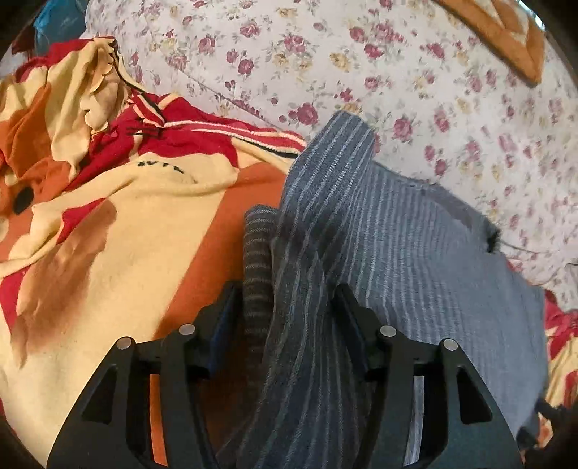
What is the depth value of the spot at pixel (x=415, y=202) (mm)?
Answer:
Depth: 182 mm.
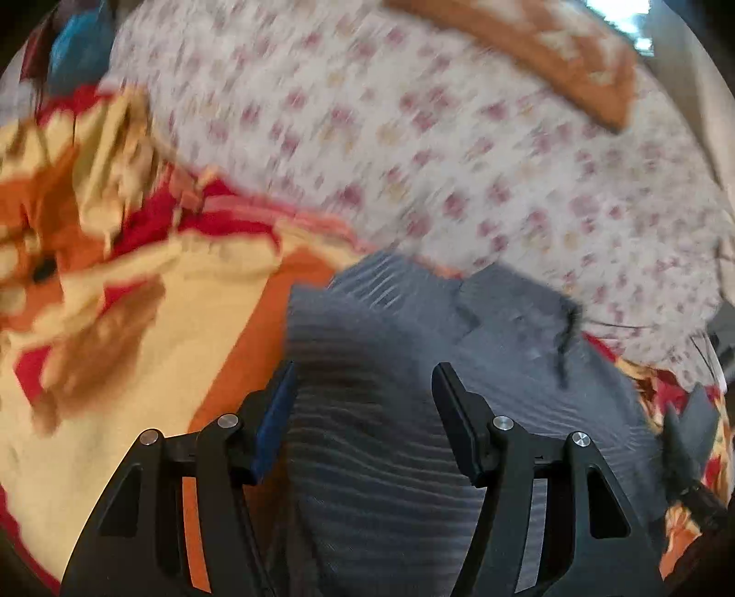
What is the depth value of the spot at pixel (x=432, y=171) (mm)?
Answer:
Depth: 278 mm.
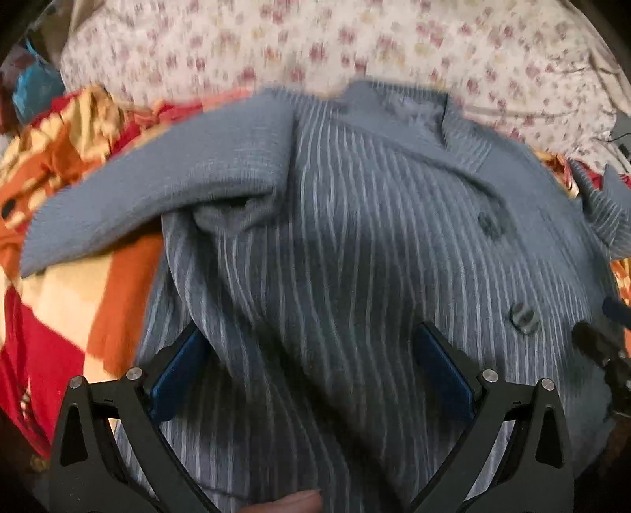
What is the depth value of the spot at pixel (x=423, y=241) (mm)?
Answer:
Depth: 127 mm.
